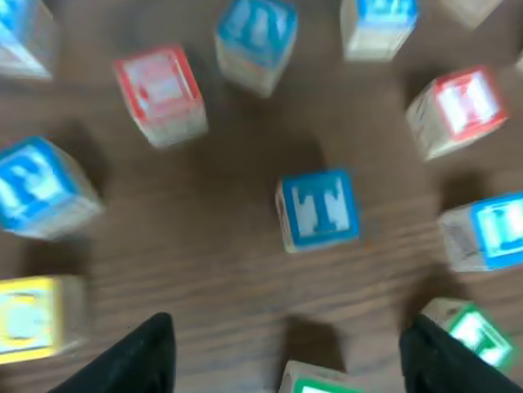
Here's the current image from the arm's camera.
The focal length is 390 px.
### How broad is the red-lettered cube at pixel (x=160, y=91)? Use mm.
31 millimetres

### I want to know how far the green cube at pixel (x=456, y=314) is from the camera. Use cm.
16.9 centimetres

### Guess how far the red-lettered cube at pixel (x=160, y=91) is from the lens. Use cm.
17.0 centimetres

